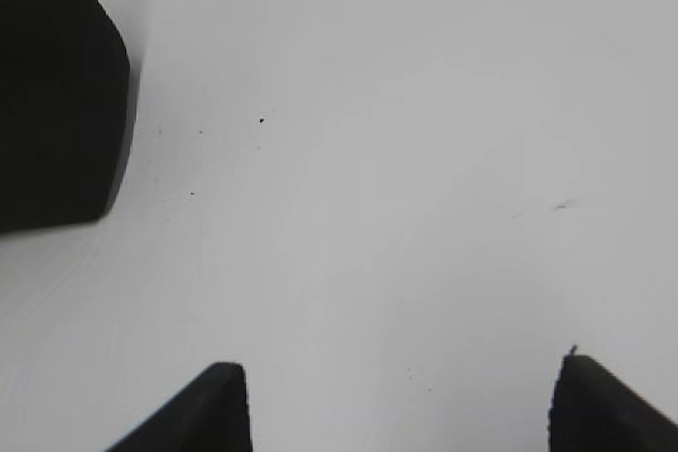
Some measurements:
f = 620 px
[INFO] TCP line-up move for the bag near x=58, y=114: 20 cm left / 1 cm up
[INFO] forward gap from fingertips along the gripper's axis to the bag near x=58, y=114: 29 cm
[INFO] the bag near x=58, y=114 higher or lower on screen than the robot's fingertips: higher
